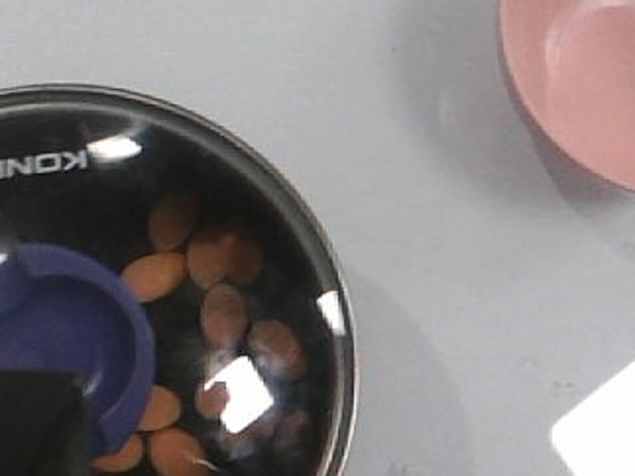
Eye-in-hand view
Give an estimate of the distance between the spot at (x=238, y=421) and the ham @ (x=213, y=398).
approximately 1.1 cm
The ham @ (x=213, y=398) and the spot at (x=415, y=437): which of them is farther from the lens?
the spot at (x=415, y=437)
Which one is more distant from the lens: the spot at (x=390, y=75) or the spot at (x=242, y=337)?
the spot at (x=390, y=75)
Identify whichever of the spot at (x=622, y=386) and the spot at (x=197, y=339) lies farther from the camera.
the spot at (x=622, y=386)
